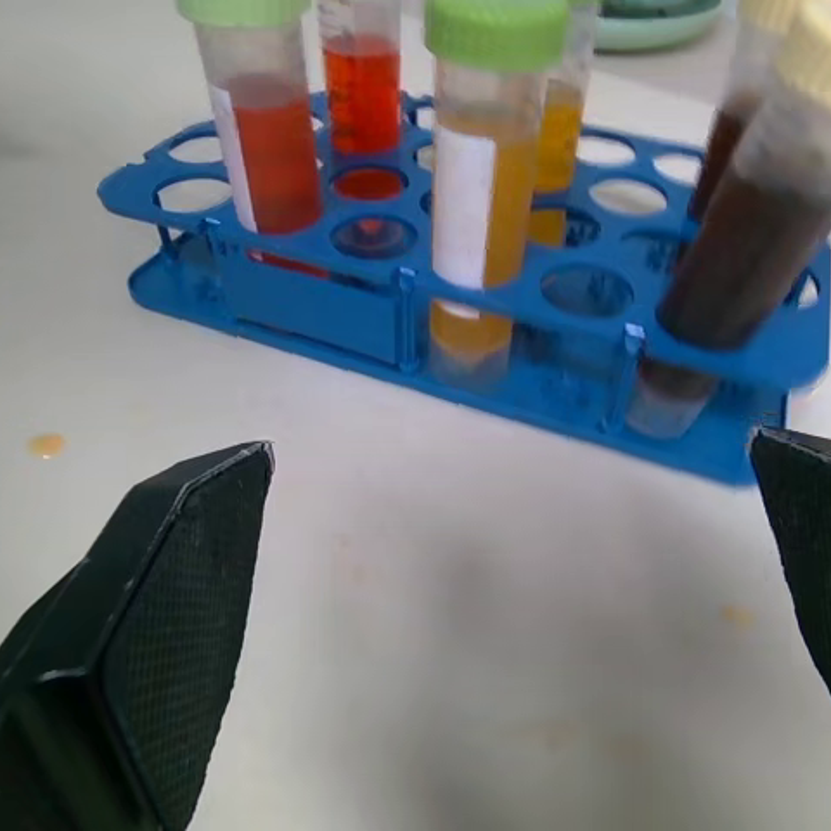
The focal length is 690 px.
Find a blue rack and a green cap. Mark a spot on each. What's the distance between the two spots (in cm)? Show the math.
Blue rack: pixel (584, 298), depth ≈ 21.2 cm
Green cap: pixel (499, 35), depth ≈ 14.9 cm
Gap in the image plane ≈ 5.6 cm
Depth gap = 21.2 − 14.9 = 6.3 cm
Total distance = √(gap in the image plane² + depth gap²) = √(5.6² + 6.3²) = 8.4 cm
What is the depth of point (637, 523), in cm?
20.2
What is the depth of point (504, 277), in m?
0.20
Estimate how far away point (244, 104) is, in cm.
18.7
